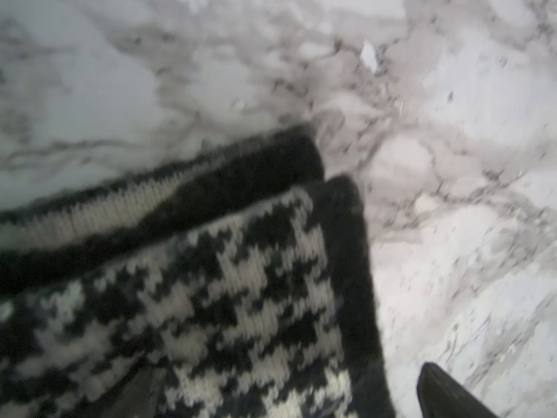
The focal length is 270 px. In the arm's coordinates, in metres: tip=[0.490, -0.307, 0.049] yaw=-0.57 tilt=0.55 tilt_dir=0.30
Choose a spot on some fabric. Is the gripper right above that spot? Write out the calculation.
Fabric: pixel (196, 268)
Spot straight below the gripper: (264, 347)
Gap right in the image ≈ -0.027 m
Gap up in the image ≈ 0.034 m
Image right, in the arm's axes = (cos(yaw), sin(yaw)) = (cos(-0.57), sin(-0.57)) = (0.842, -0.540)
Image up, in the arm's axes = (-sin(yaw), cos(yaw)) = (0.540, 0.842)
Move = gap right × image right + gap up × image up = -0.027 × (0.842, -0.540) + 0.034 × (0.540, 0.842) = (-0.004, 0.043) m
Target = tip + move = (0.490, -0.307) + (-0.004, 0.043) = (0.486, -0.264) m
Distance to move = √((-0.004)² + 0.043²) = 0.043 m
Lined up (within 0.02 m)? 0.043 ≥ 0.02, so no
